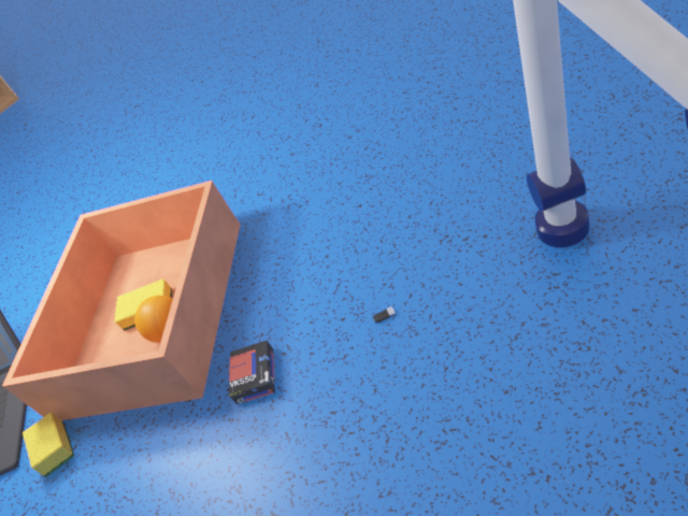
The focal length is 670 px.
Which would the camera see as farther away: the spot at pixel 87,330 or the box located at 252,372?

spot at pixel 87,330

Tell me how far into the scene the sponge located at 47,445 sits, measured from the camera. In metres, please.

1.060

closer to camera: the spot at pixel 417,59 or the spot at pixel 143,352?

spot at pixel 143,352

The spot at pixel 349,235 — depth in metres?

1.200

What's the 3D distance the spot at pixel 469,320 to the sponge located at 47,445 in metres?

0.694

Report the depth value at the spot at pixel 329,261. In metres, please.

1.173

